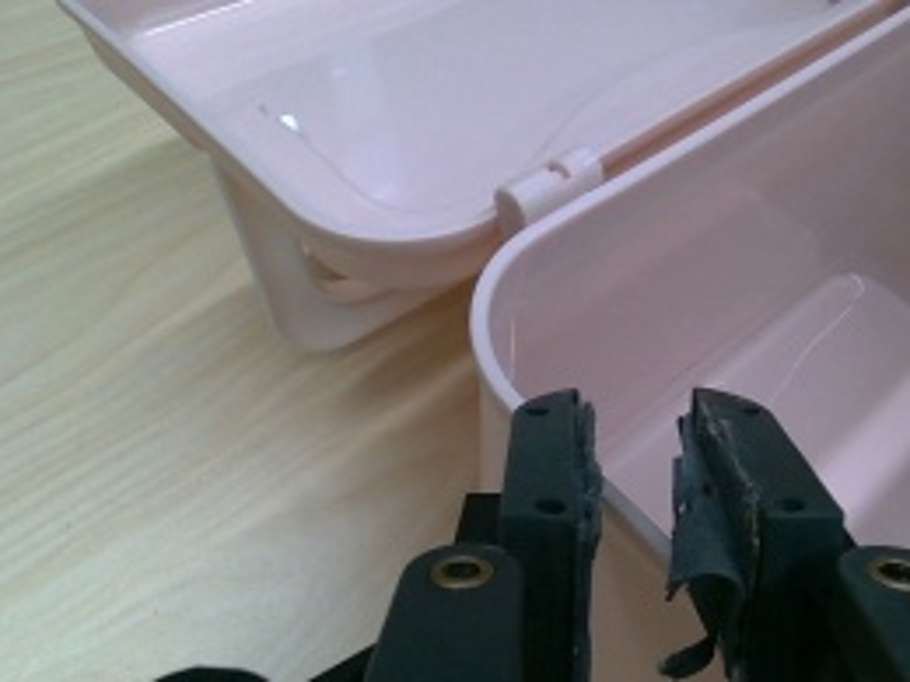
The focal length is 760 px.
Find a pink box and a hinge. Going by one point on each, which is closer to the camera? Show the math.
Pink box: at (810, 375), depth ≈ 28.3 cm
Hinge: at (547, 180), depth ≈ 13.5 cm
Compare the depths: 13.5 < 28.3
Closer to the camera: hinge
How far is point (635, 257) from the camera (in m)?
0.166
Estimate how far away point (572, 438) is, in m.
0.090
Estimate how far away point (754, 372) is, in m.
0.281
